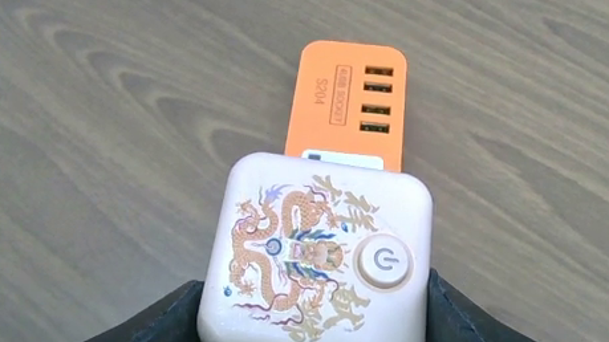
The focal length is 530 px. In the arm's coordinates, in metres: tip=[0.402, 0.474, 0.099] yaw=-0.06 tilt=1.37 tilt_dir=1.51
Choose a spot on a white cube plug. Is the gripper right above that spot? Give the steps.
White cube plug: pixel (319, 267)
Spot straight below the gripper: (314, 291)
Error right in the picture ~ 0.001 m
Error up in the picture ~ -0.001 m
Picture right, in the arm's axes = (cos(yaw), sin(yaw)) = (cos(-0.06), sin(-0.06)) = (0.998, -0.060)
Picture up, in the arm's axes = (-sin(yaw), cos(yaw)) = (0.060, 0.998)
Move = error right * picture right + error up * picture up = 0.001 * (0.998, -0.060) + (-0.001) * (0.060, 0.998) = (0.001, -0.001) m
Goal = tip + move = (0.402, 0.474) + (0.001, -0.001) = (0.403, 0.473) m
Length of the move = sqrt(0.001**2 + (-0.001)**2) = 0.001 m
Lined up (within 0.02 m)? 0.001 < 0.02, so yes
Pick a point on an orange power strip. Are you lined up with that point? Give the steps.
Orange power strip: pixel (350, 101)
Spot straight below the gripper: (314, 291)
Error right in the picture ~ 0.013 m
Error up in the picture ~ 0.101 m
Picture right, in the arm's axes = (cos(yaw), sin(yaw)) = (cos(-0.06), sin(-0.06)) = (0.998, -0.060)
Picture up, in the arm's axes = (-sin(yaw), cos(yaw)) = (0.060, 0.998)
Move = error right * picture right + error up * picture up = 0.013 * (0.998, -0.060) + 0.101 * (0.060, 0.998) = (0.019, 0.100) m
Goal = tip + move = (0.402, 0.474) + (0.019, 0.100) = (0.421, 0.574) m
Length of the move = sqrt(0.019**2 + 0.100**2) = 0.102 m
Lined up (within 0.02 m)? 0.102 >= 0.02, so no
